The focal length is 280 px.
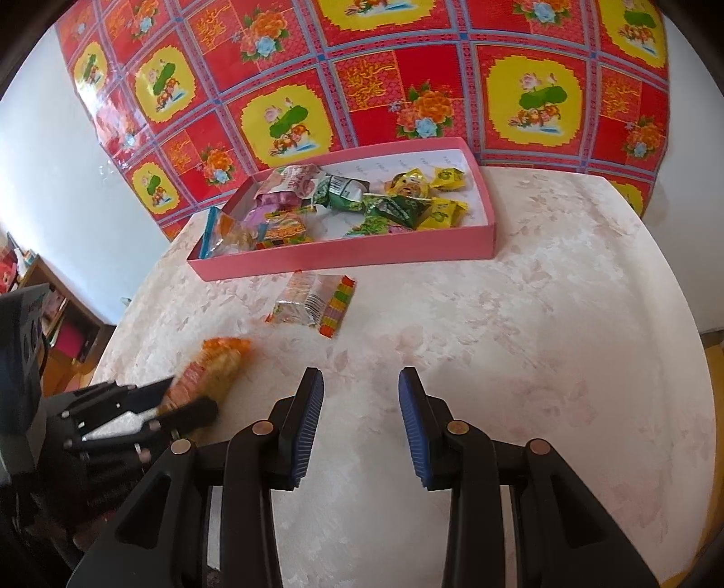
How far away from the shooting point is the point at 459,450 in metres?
0.07

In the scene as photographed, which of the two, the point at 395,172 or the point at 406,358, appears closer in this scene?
the point at 406,358

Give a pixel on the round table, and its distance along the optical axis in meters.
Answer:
(521, 339), 0.145 meters

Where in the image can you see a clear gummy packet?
(312, 301)

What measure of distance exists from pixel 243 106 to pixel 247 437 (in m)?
0.36

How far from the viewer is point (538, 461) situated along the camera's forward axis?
0.06 m

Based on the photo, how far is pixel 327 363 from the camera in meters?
0.17

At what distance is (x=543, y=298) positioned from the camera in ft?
0.51

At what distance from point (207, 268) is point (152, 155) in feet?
0.95

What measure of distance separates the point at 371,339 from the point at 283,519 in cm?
12.4

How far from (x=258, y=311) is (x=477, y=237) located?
17.4 centimetres

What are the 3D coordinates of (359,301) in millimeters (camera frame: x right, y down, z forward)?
(-2, -1, 194)

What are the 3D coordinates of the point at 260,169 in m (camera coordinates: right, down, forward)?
(-0.142, -0.185, 0.336)

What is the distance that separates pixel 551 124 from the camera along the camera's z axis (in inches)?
8.16

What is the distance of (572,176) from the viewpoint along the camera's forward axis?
0.23m

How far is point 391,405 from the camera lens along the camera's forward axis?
0.14 m

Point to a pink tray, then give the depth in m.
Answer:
(344, 258), 0.208 m

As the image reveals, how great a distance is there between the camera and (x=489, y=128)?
9.48 inches

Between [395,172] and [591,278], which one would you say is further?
[395,172]

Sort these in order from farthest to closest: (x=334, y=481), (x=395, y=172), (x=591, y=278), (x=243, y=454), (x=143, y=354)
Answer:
(x=395, y=172), (x=143, y=354), (x=591, y=278), (x=334, y=481), (x=243, y=454)
